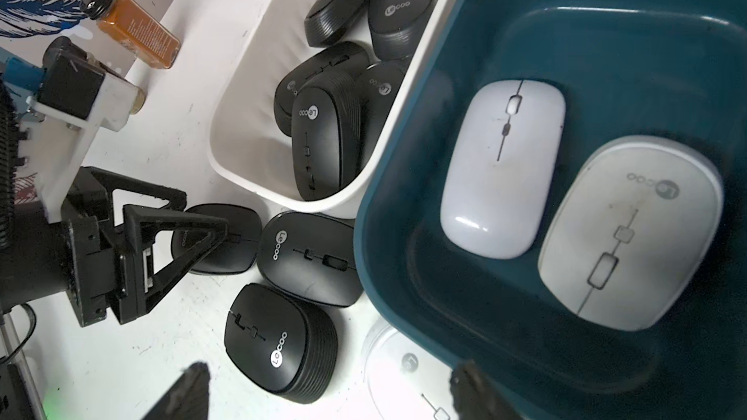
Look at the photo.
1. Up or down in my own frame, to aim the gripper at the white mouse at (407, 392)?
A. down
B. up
A. down
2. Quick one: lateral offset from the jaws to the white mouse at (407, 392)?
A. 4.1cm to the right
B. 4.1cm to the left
A. 4.1cm to the right
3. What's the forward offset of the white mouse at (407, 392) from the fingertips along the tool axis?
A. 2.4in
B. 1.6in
A. 2.4in
